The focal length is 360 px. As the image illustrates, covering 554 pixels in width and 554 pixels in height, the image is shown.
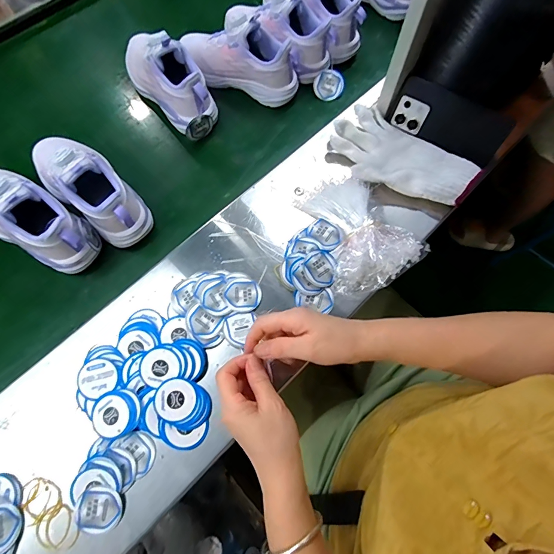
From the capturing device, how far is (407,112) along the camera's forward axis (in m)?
0.536

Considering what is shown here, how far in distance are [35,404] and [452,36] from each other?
2.294 ft

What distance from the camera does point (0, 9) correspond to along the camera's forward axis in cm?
71.4

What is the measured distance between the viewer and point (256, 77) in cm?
56.9

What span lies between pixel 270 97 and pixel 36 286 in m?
0.461

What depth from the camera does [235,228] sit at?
19.79 inches

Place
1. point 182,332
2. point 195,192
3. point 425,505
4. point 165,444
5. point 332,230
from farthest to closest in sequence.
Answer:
point 195,192 → point 332,230 → point 182,332 → point 165,444 → point 425,505

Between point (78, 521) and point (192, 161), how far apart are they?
49.0cm

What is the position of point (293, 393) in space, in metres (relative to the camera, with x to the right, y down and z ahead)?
(0.024, 0.174, 0.528)

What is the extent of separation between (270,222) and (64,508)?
16.32 inches

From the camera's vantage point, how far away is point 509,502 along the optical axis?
248 mm

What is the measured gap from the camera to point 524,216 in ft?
4.218

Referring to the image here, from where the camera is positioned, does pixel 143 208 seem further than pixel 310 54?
No

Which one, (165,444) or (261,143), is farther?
(261,143)

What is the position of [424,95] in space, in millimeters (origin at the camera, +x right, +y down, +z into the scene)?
(215, -265, 518)

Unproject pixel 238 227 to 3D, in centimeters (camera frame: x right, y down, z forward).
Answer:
(-5.5, -7.1, 50.3)

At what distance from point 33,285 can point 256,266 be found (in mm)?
311

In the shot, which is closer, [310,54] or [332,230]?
[332,230]

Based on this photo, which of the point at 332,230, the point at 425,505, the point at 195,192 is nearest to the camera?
the point at 425,505

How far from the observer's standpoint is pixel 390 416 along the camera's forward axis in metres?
0.455

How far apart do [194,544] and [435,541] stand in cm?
55.9

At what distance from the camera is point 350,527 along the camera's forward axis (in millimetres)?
403

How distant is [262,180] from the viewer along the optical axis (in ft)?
1.744
